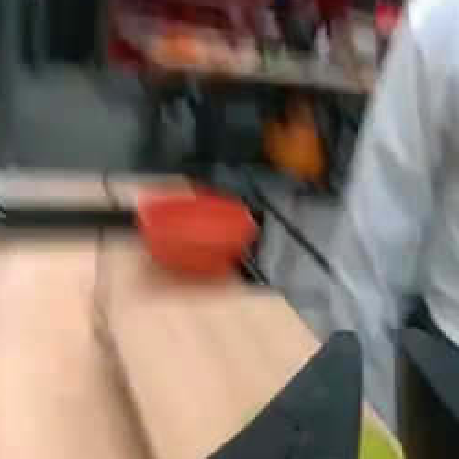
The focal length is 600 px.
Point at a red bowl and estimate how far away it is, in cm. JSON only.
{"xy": [193, 256], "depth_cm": 71.8}
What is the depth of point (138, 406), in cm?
45.7
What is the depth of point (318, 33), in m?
3.52
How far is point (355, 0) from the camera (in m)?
3.73
